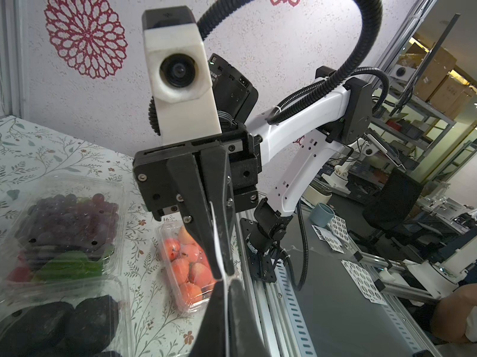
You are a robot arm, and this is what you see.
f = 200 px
1. Estimate the gripper-frame move that brings the fingertips to the sheet at [219, 252]. In centimeters, please.
0.8 to the left, 0.1 up and 2.0 forward
